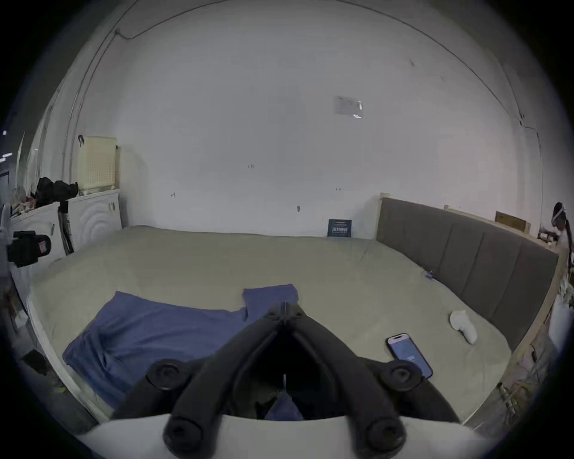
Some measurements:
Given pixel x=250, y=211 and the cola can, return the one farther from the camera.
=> Not visible
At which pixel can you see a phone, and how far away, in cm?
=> x=410, y=354, 25.5 centimetres
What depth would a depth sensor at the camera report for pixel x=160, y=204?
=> 114.6 centimetres
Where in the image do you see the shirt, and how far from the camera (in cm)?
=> x=162, y=329, 29.4 centimetres
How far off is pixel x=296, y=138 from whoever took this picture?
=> 104.8 centimetres
